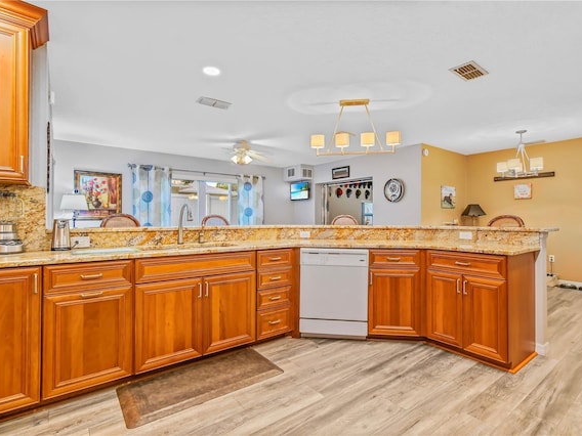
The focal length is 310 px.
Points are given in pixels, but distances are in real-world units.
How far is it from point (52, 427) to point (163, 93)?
293 cm

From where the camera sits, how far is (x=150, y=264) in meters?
2.13

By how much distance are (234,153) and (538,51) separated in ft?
14.9

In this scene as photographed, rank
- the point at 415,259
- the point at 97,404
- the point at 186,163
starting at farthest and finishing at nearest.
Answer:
the point at 186,163 > the point at 415,259 > the point at 97,404

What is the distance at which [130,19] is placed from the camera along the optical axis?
6.90 ft

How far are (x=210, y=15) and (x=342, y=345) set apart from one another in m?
2.69

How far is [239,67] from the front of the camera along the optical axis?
8.96 feet

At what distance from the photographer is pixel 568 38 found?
2.19 metres

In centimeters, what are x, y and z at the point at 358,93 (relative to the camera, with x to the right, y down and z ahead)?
(69, -128, 321)

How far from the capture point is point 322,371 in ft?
7.44

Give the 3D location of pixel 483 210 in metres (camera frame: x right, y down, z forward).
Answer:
(3.78, -0.15, 6.06)

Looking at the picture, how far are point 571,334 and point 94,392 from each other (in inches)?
158

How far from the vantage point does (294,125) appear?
174 inches

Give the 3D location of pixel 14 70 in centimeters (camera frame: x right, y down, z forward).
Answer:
(-163, -87, 190)

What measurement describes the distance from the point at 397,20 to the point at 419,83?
1059 mm

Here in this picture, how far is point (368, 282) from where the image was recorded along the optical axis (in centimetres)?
278

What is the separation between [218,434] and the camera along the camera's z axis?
1.62 metres

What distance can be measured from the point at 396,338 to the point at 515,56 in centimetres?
254

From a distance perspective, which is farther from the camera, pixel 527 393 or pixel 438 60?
pixel 438 60

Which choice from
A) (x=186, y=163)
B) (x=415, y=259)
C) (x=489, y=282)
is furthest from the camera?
(x=186, y=163)

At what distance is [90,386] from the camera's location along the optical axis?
6.39 feet

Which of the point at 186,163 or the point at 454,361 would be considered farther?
the point at 186,163
